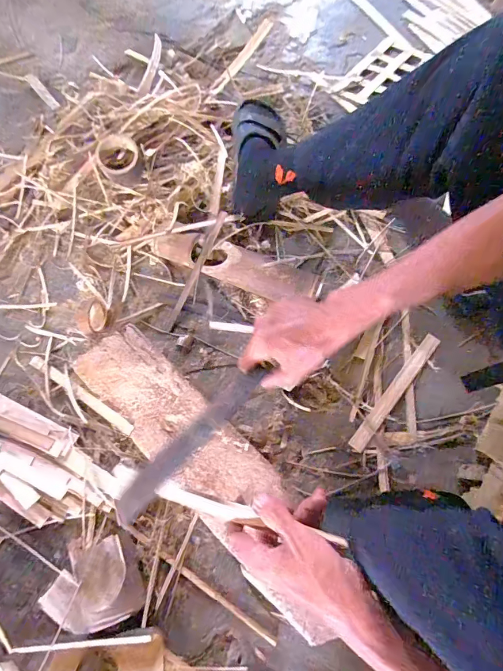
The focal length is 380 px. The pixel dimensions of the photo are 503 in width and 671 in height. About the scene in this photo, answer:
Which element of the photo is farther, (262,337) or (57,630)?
(57,630)

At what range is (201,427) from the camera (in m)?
0.371

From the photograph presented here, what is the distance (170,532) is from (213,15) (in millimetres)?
1141

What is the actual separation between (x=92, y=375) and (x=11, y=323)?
0.658 feet

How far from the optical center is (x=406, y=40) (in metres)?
0.894

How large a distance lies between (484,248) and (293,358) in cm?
20.7

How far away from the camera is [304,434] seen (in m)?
0.605

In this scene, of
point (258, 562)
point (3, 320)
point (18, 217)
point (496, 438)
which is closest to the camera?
point (258, 562)

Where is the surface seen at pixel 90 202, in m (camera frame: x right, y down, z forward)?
(-0.306, -0.252, 0.730)

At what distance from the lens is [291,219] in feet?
2.399

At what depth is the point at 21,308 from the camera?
690 millimetres

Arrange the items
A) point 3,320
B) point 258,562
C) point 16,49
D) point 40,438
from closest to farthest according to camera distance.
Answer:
point 258,562 → point 40,438 → point 3,320 → point 16,49

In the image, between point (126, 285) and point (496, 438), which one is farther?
point (126, 285)

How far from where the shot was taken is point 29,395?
0.636 metres

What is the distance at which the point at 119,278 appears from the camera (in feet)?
2.336

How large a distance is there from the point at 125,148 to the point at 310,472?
0.671 meters

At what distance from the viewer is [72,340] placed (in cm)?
66.6

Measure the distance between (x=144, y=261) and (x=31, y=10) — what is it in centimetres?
73.7

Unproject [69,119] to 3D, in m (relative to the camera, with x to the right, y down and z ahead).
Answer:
(-0.389, -0.463, 0.821)

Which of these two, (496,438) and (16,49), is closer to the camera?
(496,438)

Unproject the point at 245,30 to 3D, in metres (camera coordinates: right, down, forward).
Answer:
(-0.015, -0.745, 0.936)

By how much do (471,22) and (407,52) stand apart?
170 mm

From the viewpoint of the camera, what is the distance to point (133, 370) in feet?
1.984
